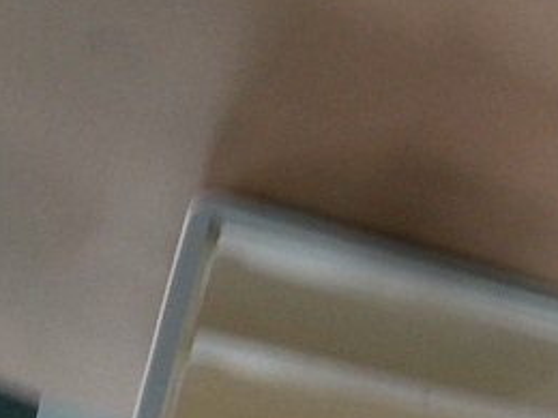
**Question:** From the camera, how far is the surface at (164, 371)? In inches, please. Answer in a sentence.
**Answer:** The depth is 17 in.

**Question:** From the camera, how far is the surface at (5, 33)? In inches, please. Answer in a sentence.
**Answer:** The depth is 17 in.

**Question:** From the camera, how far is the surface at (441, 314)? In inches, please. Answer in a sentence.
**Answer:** The depth is 20 in.

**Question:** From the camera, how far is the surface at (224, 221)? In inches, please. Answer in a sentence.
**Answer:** The depth is 19 in.

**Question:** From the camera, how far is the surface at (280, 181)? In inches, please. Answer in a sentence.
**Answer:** The depth is 18 in.

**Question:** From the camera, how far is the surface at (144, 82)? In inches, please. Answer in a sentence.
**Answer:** The depth is 17 in.

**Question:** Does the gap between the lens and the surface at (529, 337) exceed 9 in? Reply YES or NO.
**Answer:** YES

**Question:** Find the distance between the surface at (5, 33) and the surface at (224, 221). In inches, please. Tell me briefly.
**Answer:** Around 6 in, point to point.

